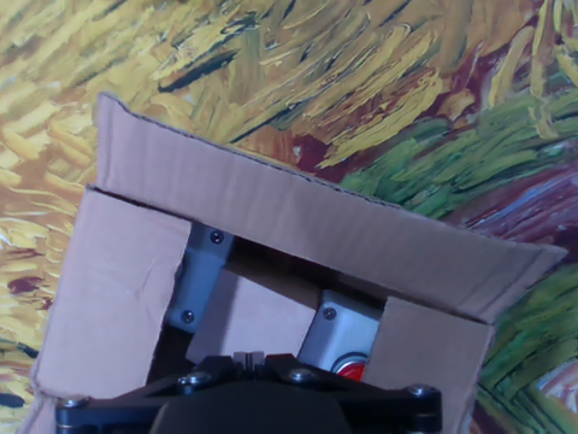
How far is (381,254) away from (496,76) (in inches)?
8.58

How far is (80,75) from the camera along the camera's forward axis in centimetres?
39.3

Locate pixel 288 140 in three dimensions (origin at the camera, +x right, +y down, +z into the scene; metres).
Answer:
(0.000, -0.056, 0.399)

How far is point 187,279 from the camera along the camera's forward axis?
1.069 ft

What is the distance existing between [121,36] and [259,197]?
0.721 feet

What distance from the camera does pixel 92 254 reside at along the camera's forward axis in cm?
26.3

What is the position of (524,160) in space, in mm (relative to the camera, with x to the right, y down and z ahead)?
(169, -40, 403)

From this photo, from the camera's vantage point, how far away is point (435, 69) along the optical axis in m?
0.397

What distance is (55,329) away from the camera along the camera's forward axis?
0.266 meters

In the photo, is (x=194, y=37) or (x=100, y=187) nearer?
(x=100, y=187)

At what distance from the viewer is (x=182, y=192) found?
0.832 feet

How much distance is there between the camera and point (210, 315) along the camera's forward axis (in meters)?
0.308

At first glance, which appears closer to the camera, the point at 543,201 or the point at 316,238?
the point at 316,238

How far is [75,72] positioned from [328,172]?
20.0cm

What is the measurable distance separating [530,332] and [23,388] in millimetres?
381

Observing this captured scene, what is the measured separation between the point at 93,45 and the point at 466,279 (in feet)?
1.002

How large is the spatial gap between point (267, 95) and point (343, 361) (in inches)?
7.61

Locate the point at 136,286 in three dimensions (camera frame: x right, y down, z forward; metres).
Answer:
(-0.075, 0.034, 0.264)

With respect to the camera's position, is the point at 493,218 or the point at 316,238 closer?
the point at 316,238

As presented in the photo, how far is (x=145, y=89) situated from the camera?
39.4 cm

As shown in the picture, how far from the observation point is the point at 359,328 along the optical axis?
0.331 m
